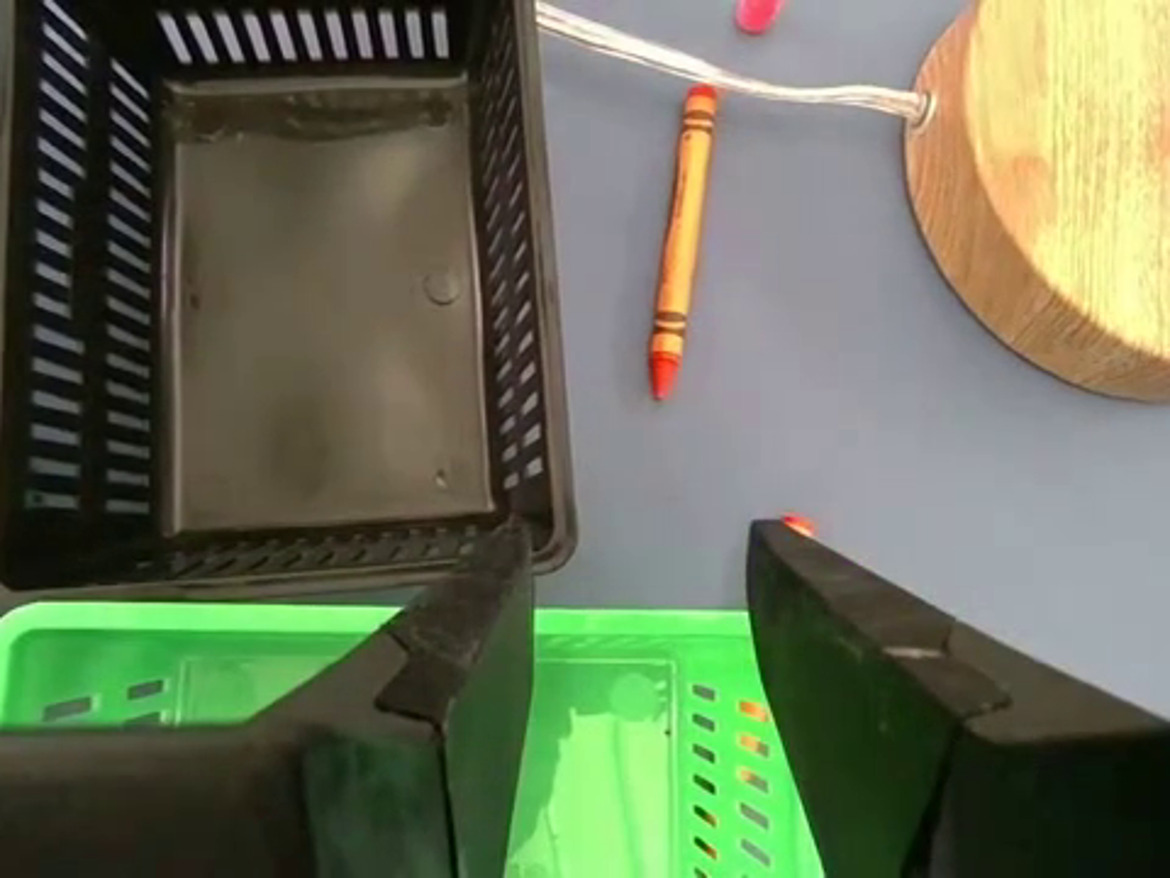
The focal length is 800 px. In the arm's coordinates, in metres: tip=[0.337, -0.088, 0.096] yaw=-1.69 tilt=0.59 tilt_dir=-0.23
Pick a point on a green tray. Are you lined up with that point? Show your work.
Green tray: pixel (615, 696)
Spot straight below the gripper: (573, 594)
Gap right in the image: about 0.011 m
Gap up in the image: about -0.026 m
Image right, in the arm's axes = (cos(yaw), sin(yaw)) = (cos(-1.69), sin(-1.69)) = (-0.119, -0.993)
Image up, in the arm's axes = (-sin(yaw), cos(yaw)) = (0.993, -0.119)
Move = gap right * image right + gap up * image up = 0.011 * (-0.119, -0.993) + (-0.026) * (0.993, -0.119) = (-0.027, -0.008) m
Goal = tip + move = (0.337, -0.088) + (-0.027, -0.008) = (0.310, -0.096) m
Distance to move = sqrt((-0.027)^2 + (-0.008)^2) = 0.028 m
Lined up (within 0.02 m)? 0.028 >= 0.02, so no
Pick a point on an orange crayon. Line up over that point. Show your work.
Orange crayon: pixel (681, 232)
Spot straight below the gripper: (573, 594)
Gap right in the image: about 0.030 m
Gap up in the image: about 0.098 m
Image right, in the arm's axes = (cos(yaw), sin(yaw)) = (cos(-1.69), sin(-1.69)) = (-0.119, -0.993)
Image up, in the arm's axes = (-sin(yaw), cos(yaw)) = (0.993, -0.119)
Move = gap right * image right + gap up * image up = 0.030 * (-0.119, -0.993) + 0.098 * (0.993, -0.119) = (0.094, -0.041) m
Goal = tip + move = (0.337, -0.088) + (0.094, -0.041) = (0.431, -0.129) m
Distance to move = sqrt(0.094^2 + (-0.041)^2) = 0.103 m
Lined up before the move (within 0.02 m)? 0.103 >= 0.02, so no
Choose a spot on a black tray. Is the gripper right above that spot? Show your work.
Black tray: pixel (274, 291)
Spot straight below the gripper: (573, 594)
Gap right in the image: about -0.081 m
Gap up in the image: about 0.079 m
Image right, in the arm's axes = (cos(yaw), sin(yaw)) = (cos(-1.69), sin(-1.69)) = (-0.119, -0.993)
Image up, in the arm's axes = (-sin(yaw), cos(yaw)) = (0.993, -0.119)
Move = gap right * image right + gap up * image up = -0.081 * (-0.119, -0.993) + 0.079 * (0.993, -0.119) = (0.088, 0.071) m
Goal = tip + move = (0.337, -0.088) + (0.088, 0.071) = (0.425, -0.017) m
Distance to move = sqrt(0.088^2 + 0.071^2) = 0.113 m
Lined up (within 0.02 m)? 0.113 >= 0.02, so no
